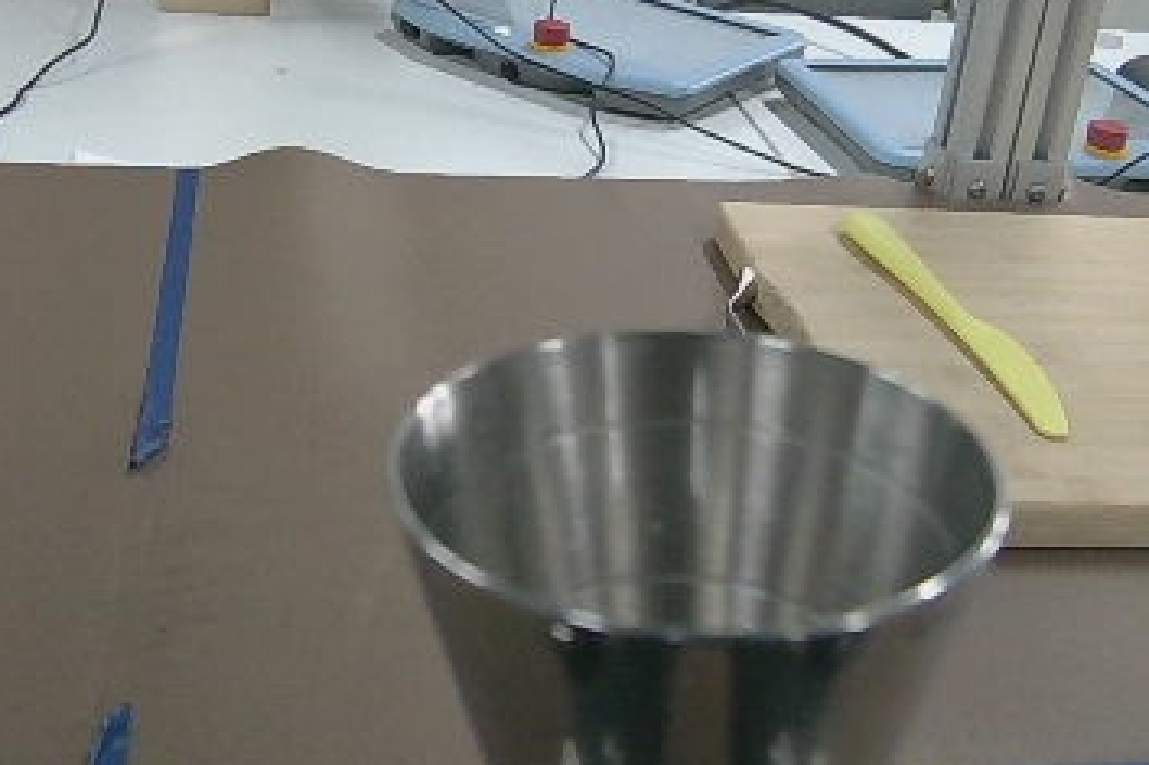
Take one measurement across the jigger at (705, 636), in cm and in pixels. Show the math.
True span: about 4.5 cm
Endpoints: (441, 636), (935, 636)
Span in pixels = 935 - 441 = 494 px
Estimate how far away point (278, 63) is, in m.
1.196
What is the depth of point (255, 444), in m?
0.499
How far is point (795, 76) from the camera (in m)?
1.192
